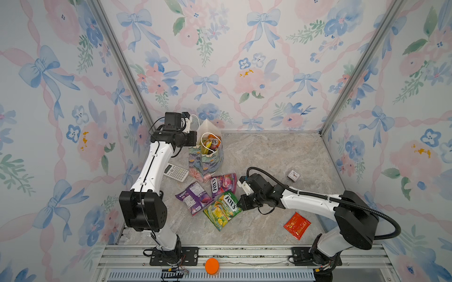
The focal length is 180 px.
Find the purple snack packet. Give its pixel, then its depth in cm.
(195, 197), 89.1 cm
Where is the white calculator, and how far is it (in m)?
(179, 174), 1.001 m
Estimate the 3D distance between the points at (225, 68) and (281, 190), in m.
0.687
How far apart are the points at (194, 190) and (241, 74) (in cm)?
67.1
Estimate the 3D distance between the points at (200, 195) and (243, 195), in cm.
25.8
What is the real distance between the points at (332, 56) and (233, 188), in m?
0.836
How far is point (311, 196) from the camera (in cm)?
53.6
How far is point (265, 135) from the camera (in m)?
1.223
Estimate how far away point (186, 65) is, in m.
0.921
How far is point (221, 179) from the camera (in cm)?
95.3
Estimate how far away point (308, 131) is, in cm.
127.1
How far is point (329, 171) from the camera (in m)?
1.037
